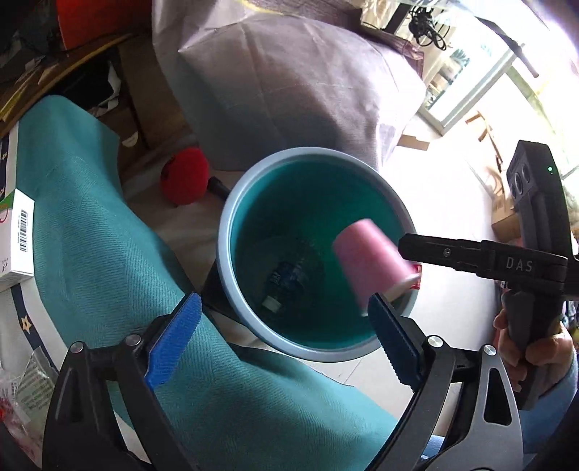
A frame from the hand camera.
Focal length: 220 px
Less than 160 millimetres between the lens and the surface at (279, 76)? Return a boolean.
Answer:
False
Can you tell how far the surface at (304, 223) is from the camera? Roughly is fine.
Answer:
The surface at (304, 223) sits about 408 millimetres away.
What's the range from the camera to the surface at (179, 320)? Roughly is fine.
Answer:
It's roughly 87 millimetres from the lens.
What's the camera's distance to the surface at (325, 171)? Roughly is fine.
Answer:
Looks like 274 millimetres.
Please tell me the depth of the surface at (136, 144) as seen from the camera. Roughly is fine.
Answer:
It's 431 millimetres away.
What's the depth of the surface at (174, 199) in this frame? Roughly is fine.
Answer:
I'd say 570 millimetres.
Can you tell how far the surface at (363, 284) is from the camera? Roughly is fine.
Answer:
Looks like 194 millimetres.
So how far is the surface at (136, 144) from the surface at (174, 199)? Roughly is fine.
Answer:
About 194 millimetres apart.
